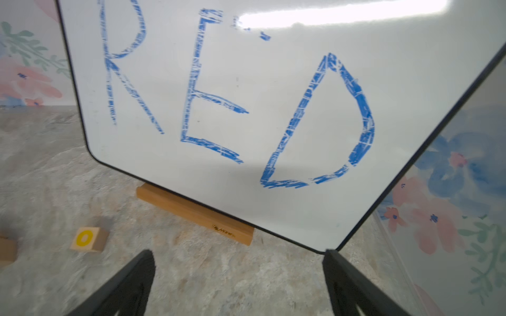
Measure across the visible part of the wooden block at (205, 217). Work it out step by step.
Physical size ≈ 19.0 cm
Opposite edges: (136, 188), (252, 237)
Size in pixels = √((252 - 136)² + (237 - 188)²) = 126 px
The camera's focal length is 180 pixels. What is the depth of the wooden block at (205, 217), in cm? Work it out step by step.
Depth = focal length × physical size / size in pixels = 180 × 19.0 / 126 = 27.1 cm
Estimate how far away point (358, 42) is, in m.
0.15
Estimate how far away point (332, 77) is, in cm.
16.6
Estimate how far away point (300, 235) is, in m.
0.26
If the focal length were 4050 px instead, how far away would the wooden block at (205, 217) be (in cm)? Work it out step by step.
Depth = focal length × physical size / size in pixels = 4050 × 19.0 / 126 = 610.7 cm
